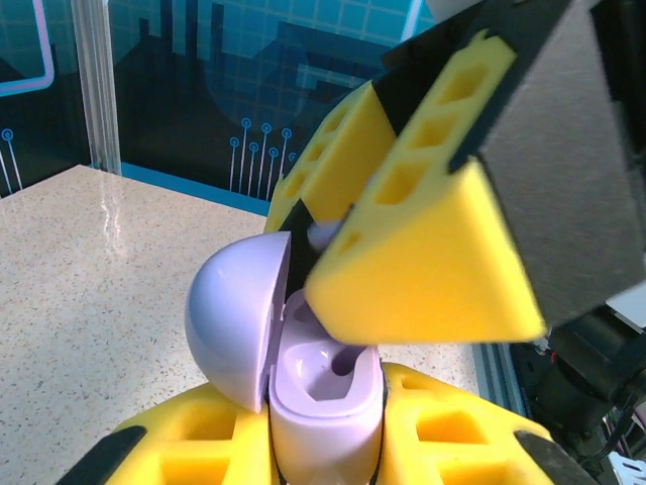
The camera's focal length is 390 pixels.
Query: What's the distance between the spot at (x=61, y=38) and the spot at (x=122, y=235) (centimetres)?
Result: 33.6 cm
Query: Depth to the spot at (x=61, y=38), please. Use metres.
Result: 0.608 m
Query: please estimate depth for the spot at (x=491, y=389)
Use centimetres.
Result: 45.1 cm
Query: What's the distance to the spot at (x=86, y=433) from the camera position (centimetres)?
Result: 32.4 cm
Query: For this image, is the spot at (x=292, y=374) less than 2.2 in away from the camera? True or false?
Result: false
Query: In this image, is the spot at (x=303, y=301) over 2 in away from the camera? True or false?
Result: true
